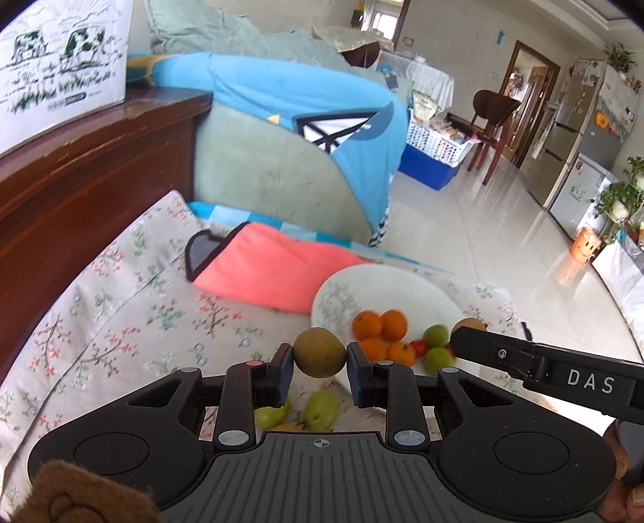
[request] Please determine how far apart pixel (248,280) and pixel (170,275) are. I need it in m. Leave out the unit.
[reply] 0.10
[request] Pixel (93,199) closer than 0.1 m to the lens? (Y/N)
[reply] N
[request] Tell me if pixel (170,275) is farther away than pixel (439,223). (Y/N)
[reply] N
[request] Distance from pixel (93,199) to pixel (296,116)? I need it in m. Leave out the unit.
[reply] 0.28
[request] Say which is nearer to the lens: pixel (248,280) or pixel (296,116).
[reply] pixel (248,280)
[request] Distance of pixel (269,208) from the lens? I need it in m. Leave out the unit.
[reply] 0.48
